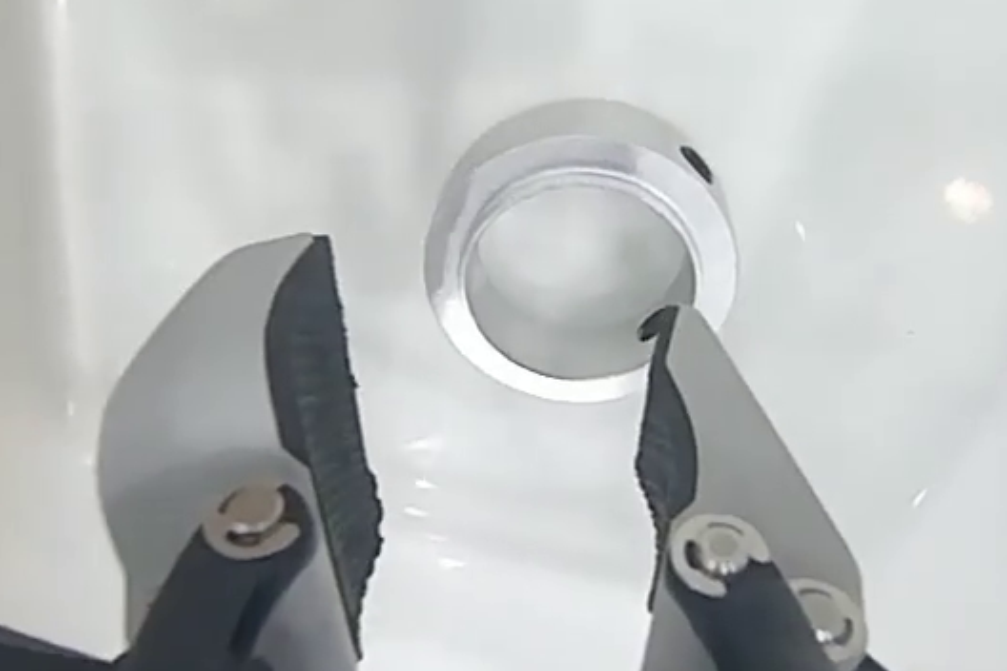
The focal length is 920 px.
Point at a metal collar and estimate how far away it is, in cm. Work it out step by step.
Location: (582, 254)
Opposite edges: (454, 344), (698, 154)
Size in pixels = sqrt((698 - 454)^2 + (344 - 154)^2) = 309 px
Actual size: about 5.1 cm
Distance = focal length * actual size / size in pixels = 920 * 5.1 / 309 = 15.2 cm
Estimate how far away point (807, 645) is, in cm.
8.0
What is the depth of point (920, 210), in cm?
14.9
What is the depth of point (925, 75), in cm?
13.6
